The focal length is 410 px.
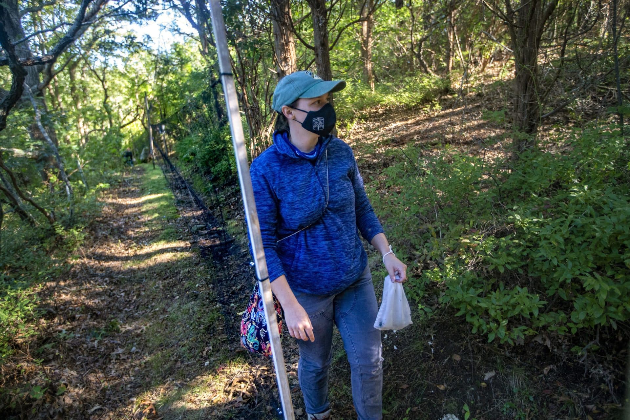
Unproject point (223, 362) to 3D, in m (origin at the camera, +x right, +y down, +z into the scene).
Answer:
(-0.89, 1.48, 3.94)

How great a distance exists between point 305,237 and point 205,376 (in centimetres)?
247

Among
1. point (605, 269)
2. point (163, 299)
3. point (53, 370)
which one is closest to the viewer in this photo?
point (605, 269)

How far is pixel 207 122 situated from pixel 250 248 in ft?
18.9

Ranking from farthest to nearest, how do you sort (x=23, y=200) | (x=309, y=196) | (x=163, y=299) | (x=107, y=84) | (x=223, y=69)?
1. (x=107, y=84)
2. (x=23, y=200)
3. (x=163, y=299)
4. (x=309, y=196)
5. (x=223, y=69)

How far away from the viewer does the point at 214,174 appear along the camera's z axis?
8.38 m

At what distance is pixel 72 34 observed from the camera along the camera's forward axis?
6457mm

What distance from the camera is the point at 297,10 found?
6.48 m

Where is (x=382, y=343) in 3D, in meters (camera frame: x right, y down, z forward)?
(0.56, 1.11, 3.40)

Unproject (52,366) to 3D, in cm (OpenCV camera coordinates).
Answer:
(-285, 170, 441)

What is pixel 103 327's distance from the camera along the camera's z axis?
17.5 ft

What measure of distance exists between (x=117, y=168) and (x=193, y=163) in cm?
1363

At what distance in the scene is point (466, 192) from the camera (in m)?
3.39

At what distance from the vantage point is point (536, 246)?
2771 millimetres

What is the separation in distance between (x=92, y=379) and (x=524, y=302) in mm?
4192

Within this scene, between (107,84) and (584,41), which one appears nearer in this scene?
(584,41)

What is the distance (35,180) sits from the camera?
475 inches

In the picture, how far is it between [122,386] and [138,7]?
17.6 ft

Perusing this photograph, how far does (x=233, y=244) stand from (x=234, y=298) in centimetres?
113

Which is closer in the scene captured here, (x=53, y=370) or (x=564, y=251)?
(x=564, y=251)

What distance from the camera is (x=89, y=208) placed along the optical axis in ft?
34.4

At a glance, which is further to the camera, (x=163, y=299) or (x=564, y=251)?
(x=163, y=299)

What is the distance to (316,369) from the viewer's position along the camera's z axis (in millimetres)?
2221
